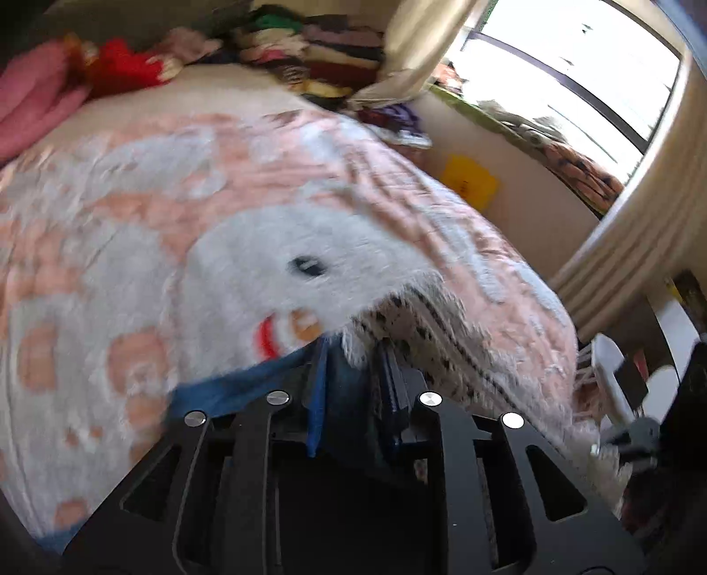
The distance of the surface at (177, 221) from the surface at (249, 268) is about 8.9 cm.
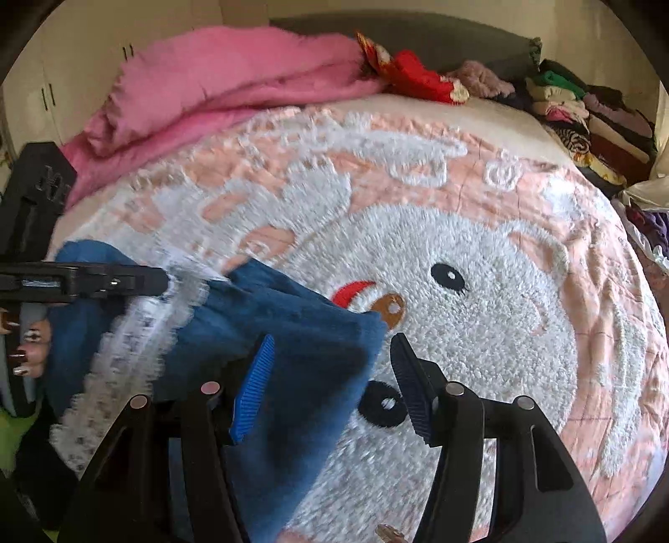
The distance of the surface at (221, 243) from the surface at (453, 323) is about 20.7 cm.
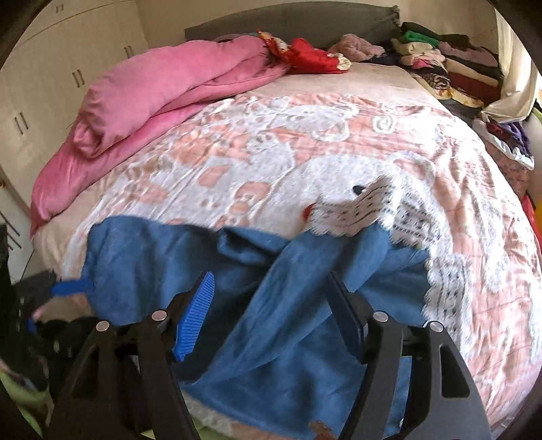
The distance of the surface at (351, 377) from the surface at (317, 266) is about 11.1 cm.
